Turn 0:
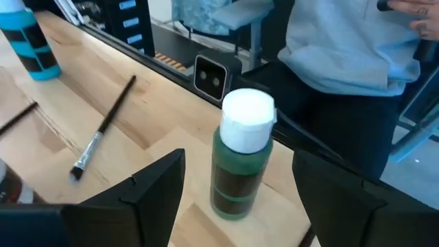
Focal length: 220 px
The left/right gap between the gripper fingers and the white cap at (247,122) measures 0.002 metres right.
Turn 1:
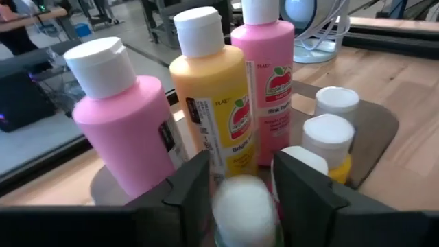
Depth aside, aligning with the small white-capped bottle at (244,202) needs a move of 0.000 metres right and 0.008 metres down.
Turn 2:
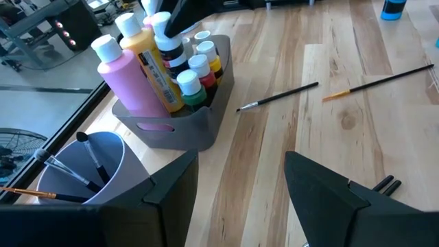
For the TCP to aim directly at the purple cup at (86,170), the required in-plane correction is 0.141 metres left and 0.060 metres down.
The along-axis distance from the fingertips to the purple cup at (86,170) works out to 0.089 metres.
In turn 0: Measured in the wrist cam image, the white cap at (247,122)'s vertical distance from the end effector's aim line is 0.022 metres up.
